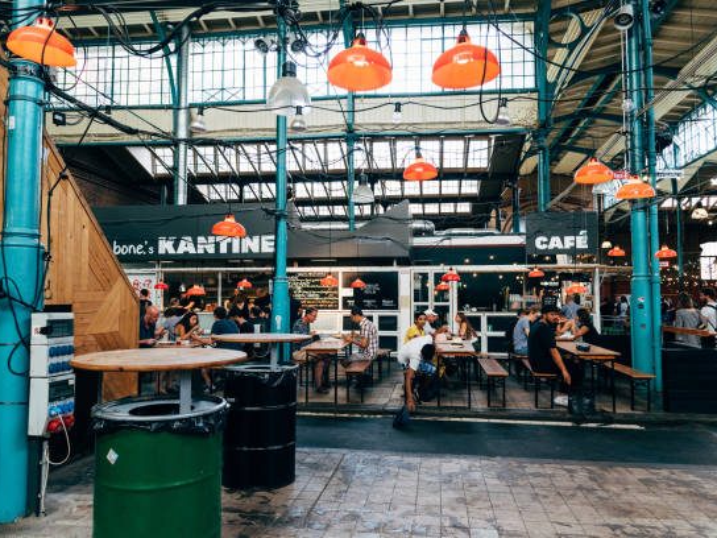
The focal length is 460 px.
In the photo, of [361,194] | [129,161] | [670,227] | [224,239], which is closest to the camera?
[361,194]

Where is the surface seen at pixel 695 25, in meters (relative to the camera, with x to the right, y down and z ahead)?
(10.87, -7.85, 14.81)

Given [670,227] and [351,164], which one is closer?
[351,164]

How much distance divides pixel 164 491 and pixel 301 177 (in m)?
17.2

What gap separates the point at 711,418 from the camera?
7170mm

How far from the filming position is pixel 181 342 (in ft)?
30.8

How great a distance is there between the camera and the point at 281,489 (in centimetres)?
451

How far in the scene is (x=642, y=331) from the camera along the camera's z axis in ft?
29.6

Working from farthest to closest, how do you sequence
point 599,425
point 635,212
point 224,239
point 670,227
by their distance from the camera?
1. point 670,227
2. point 224,239
3. point 635,212
4. point 599,425

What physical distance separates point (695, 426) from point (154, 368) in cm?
786

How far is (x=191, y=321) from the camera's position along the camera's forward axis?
10.3 meters

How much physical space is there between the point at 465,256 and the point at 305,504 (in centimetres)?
1418

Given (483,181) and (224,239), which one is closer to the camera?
(224,239)

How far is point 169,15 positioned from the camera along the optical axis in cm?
1648

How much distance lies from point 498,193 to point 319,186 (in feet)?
27.0

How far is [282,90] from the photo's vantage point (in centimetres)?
512

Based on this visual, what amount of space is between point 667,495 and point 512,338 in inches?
266

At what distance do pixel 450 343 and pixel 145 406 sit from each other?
6.54m

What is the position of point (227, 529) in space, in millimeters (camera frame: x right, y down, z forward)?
(-1055, 2096, 3742)

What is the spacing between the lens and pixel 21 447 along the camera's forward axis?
151 inches

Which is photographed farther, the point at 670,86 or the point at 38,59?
the point at 670,86

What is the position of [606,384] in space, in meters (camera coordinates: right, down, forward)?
(5.32, 2.46, 9.84)

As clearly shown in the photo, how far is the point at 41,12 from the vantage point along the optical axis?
12.9ft
